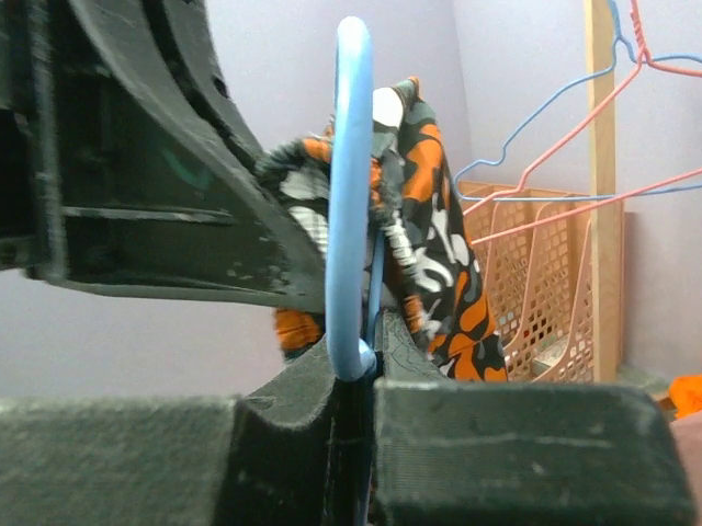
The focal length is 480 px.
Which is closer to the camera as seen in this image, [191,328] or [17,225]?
[17,225]

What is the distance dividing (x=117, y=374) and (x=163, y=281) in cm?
60.3

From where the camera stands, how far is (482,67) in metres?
0.803

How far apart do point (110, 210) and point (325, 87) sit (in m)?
0.639

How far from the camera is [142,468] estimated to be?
1.26 inches

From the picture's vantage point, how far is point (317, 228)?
0.136 meters

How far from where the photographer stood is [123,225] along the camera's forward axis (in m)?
0.148

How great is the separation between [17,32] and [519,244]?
75.2cm

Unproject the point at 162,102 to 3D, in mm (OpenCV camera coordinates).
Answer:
(-49, -42, 130)

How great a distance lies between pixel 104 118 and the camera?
0.468ft

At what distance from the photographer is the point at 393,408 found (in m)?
0.033

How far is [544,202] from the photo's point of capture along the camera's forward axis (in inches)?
28.94

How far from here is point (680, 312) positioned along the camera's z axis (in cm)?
62.4

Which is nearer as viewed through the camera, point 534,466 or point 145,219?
point 534,466

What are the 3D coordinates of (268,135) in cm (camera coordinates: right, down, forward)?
(-11.9, -18.6, 70.4)

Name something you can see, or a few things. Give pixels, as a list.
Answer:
- hanger (350, 164)

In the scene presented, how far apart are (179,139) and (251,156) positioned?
0.021 metres

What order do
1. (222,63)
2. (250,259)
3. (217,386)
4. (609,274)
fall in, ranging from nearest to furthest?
(250,259) → (609,274) → (222,63) → (217,386)
